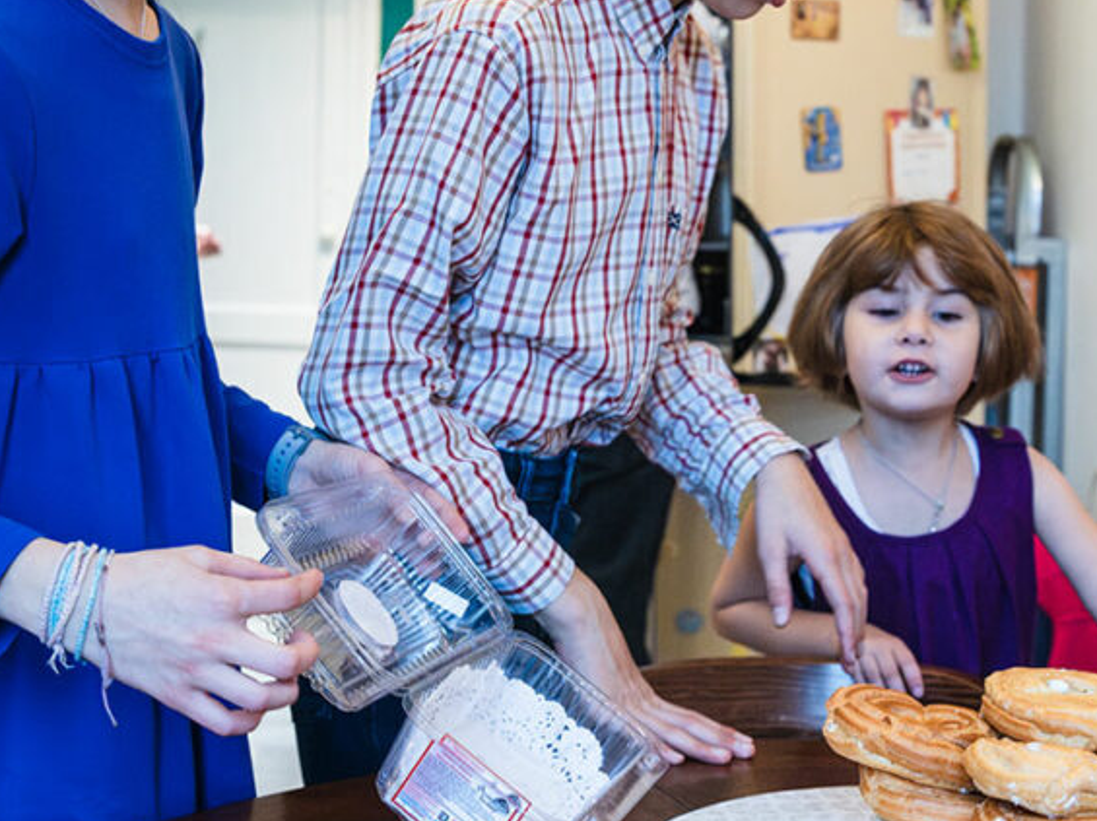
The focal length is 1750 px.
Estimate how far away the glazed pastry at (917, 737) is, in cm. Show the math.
Endpoints: (830, 696), (990, 735)
Real size ≈ 10.0 cm
Size in the image = √((990 - 830)² + (735 - 696)²) = 165 px
Distance = focal length × real size / size in the image = 1750 × 10.0 / 165 = 106.1 cm
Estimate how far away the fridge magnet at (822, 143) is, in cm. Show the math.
Endpoints: (820, 105), (823, 173)
Real size ≈ 14.5 cm
Size in the image = √((823 - 820)² + (173 - 105)²) = 68 px
Distance = focal length × real size / size in the image = 1750 × 14.5 / 68 = 373.2 cm
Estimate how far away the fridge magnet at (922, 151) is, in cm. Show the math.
Endpoints: (940, 110), (940, 202)
Real size ≈ 20.2 cm
Size in the image = 202 - 110 = 92 px
Distance = focal length × real size / size in the image = 1750 × 20.2 / 92 = 384.2 cm
